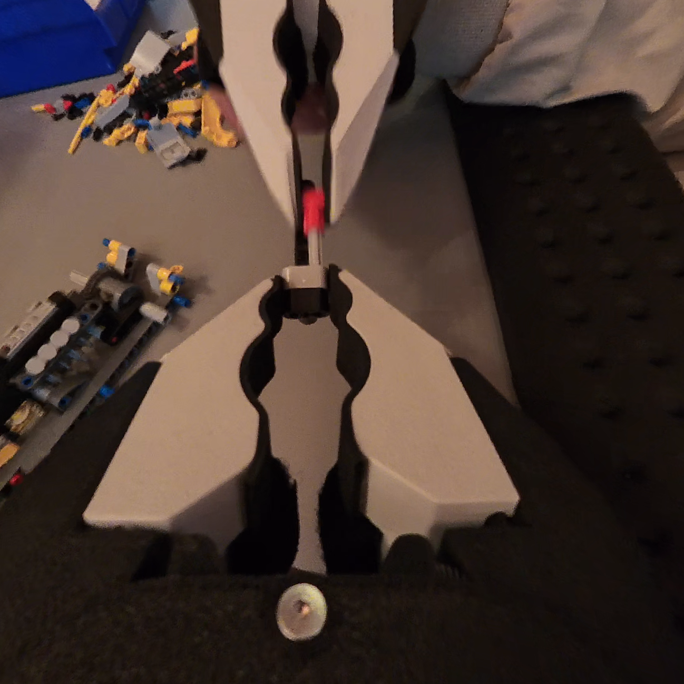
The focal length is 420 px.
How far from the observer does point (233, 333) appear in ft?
0.332

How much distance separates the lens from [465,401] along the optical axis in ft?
0.287

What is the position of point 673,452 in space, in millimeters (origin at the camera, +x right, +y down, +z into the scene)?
(116, 38, 161)

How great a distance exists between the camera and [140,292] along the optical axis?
0.786ft

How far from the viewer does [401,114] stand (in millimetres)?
312

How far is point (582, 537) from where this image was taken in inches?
2.60

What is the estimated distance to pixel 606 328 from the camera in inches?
7.38

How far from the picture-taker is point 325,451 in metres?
0.196

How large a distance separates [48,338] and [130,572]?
19.5 centimetres

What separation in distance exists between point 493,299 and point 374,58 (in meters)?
0.130

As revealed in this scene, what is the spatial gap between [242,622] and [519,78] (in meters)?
0.309

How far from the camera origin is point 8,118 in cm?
39.7

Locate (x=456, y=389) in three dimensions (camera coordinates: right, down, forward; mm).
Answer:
(23, 9, 90)

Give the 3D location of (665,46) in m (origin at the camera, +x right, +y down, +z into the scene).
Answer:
(0.185, -0.172, 0.248)

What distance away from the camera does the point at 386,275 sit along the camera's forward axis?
0.241m

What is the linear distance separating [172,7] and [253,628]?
65.1 cm

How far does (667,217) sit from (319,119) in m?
0.175
